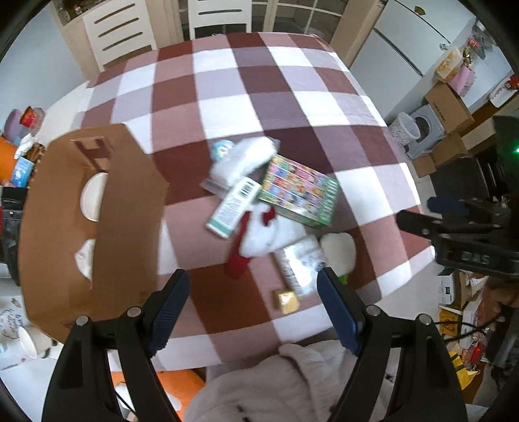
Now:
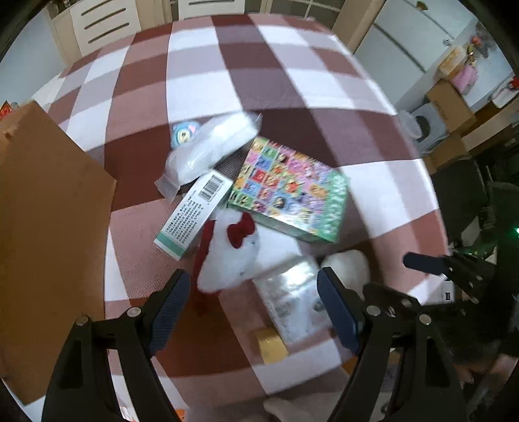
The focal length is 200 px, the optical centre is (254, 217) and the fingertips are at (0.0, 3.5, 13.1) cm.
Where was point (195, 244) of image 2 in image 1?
[237, 227]
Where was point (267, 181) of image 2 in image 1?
[283, 185]
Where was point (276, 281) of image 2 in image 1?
[290, 252]
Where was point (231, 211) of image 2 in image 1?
[260, 204]
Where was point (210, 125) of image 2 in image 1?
[243, 146]
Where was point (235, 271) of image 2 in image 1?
[264, 244]
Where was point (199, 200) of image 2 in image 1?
[239, 197]
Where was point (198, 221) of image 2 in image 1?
[238, 211]
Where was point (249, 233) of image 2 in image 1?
[272, 220]
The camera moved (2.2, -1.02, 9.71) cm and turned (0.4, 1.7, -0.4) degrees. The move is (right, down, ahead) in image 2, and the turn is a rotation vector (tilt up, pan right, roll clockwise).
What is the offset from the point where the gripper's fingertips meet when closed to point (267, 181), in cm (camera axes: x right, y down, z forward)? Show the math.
Match in image 1: (283, 185)
Lens distortion: too large to triangulate
Depth ≈ 18.8 cm
Right of the camera = (x - centre x) × depth / focal length = (267 - 254) × 18.8 / 200 = 1.2 cm
Down from the camera = (y - centre y) × depth / focal length = (181 - 217) × 18.8 / 200 = -3.4 cm
Offset = (right, down, depth) - fingertips = (1.2, -3.4, 18.8) - (0.0, 3.5, 13.1) = (1.2, -6.9, 5.7) cm
If I closed now, would that point be between the fingertips? no
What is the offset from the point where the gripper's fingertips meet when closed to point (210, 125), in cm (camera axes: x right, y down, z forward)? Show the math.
Match in image 1: (243, 146)
Lens distortion: too large to triangulate
Depth ≈ 18.0 cm
Right of the camera ≈ -4.4 cm
Down from the camera ≈ -9.1 cm
Offset = (right, down, depth) - fingertips = (-4.4, -9.1, 18.0) - (0.0, 3.5, 13.1) = (-4.4, -12.6, 4.9) cm
If I closed now, would that point be between the fingertips? no
